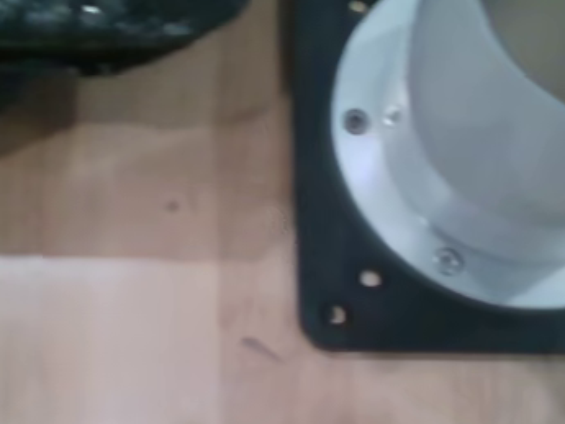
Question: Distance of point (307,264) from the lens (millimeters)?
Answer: about 322 mm

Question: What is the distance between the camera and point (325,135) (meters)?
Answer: about 0.334 m

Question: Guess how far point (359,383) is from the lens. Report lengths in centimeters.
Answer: about 31.7 cm

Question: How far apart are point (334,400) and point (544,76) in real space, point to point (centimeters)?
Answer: about 14.1 cm

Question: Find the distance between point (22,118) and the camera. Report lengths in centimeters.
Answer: about 33.1 cm

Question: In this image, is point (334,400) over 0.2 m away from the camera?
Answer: yes

